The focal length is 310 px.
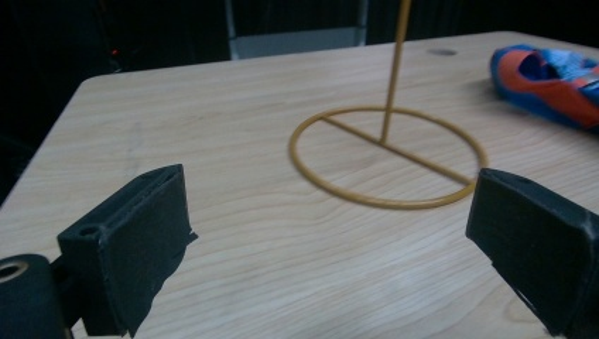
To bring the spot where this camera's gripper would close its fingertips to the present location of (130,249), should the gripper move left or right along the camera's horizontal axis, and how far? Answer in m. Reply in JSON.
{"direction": "left", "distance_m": 0.045}

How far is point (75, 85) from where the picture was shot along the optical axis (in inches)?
45.50

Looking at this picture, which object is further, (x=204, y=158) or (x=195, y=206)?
(x=204, y=158)

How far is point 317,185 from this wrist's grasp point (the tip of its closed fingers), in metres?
0.108

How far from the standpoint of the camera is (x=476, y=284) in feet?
0.503

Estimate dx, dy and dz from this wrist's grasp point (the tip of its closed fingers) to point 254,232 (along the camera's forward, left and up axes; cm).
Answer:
(7.2, 3.7, -3.0)

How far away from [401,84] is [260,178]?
0.260 m

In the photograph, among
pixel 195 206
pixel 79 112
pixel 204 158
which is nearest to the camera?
pixel 195 206

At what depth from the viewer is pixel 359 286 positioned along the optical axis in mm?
154

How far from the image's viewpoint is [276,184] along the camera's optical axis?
0.738 feet

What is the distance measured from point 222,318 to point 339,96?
28.4 centimetres

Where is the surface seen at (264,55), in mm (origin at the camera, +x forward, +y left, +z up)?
(1739, 198, 648)

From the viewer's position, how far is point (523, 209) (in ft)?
0.241

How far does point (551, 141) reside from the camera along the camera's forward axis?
270 mm

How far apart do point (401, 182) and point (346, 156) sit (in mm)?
52

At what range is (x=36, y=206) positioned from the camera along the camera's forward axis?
0.209 meters

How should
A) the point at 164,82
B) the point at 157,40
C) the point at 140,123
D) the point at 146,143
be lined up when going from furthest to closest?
the point at 157,40, the point at 164,82, the point at 140,123, the point at 146,143

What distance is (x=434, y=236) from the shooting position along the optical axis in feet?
0.591

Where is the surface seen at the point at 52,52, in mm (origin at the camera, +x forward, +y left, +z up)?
(1072, 869, 412)

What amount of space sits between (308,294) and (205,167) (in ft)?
0.455

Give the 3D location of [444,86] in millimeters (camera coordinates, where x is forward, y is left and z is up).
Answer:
(385, -182, 105)

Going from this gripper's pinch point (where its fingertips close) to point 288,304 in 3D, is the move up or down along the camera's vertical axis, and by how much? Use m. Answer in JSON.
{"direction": "down", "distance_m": 0.057}

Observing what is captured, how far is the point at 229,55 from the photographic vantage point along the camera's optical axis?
1667mm

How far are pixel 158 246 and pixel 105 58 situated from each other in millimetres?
1388

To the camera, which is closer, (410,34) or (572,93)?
(572,93)

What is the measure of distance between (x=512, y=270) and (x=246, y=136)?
0.789 ft

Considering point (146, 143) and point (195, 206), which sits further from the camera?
point (146, 143)
